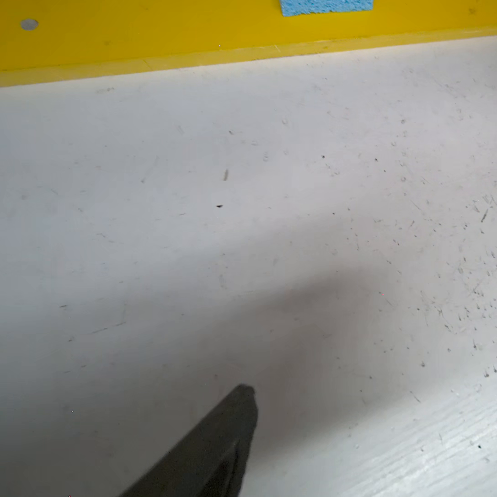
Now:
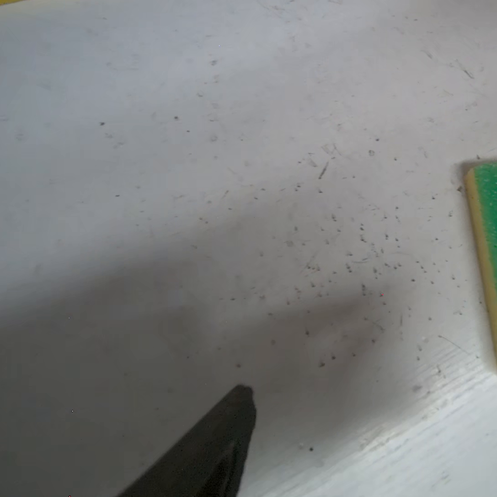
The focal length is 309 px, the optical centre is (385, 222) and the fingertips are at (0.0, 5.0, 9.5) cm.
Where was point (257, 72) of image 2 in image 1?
[434, 132]
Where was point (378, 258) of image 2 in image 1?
out of view
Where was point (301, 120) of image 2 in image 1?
[467, 174]
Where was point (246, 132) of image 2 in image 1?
[427, 177]
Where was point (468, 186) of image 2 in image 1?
out of view
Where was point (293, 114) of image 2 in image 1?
[461, 169]
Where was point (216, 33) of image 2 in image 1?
[404, 99]
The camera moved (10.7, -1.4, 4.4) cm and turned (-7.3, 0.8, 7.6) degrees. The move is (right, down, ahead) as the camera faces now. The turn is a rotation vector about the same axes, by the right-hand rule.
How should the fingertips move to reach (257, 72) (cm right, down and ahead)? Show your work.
Match in image 1: (434, 132)
Lens distortion: small
With the camera's turn undone = (434, 132) rotated by (7.3, -0.8, -7.6) degrees = (416, 82)
Parallax in x = 416 − 257 = 159 px
Pixels from centre = 416 − 385 = 31 px
Depth = (focal length × move right − pixels from centre × move ahead) / parallax = (309 × 10.7 − 31 × 4.4) / 159 = (3306.3 − 136.4) / 159 = 3169.9 / 159 = 19.9 cm
Right of the camera ≈ -8.3 cm
Down from the camera ≈ -9.0 cm
Offset = (right, down, depth) − fingertips = (-8.3, -9.0, 19.9) − (0.0, 5.0, 9.5) = (-8.3, -14.0, 10.4) cm
Between the fingers? no
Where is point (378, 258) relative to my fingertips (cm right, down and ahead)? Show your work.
Match in image 1: out of view, so can't triangulate
Estimated depth ≈ 18.3 cm
Right of the camera = (x − centre x) × depth / focal length = (378 − 385) × 18.3 / 309 = -0.4 cm
Down from the camera = (y − centre y) × depth / focal length = (258 − 222) × 18.3 / 309 = 2.1 cm
Offset = (right, down, depth) − fingertips = (-0.4, 2.1, 18.3) − (0.0, 5.0, 9.5) = (-0.4, -2.9, 8.8) cm
Between the fingers? no
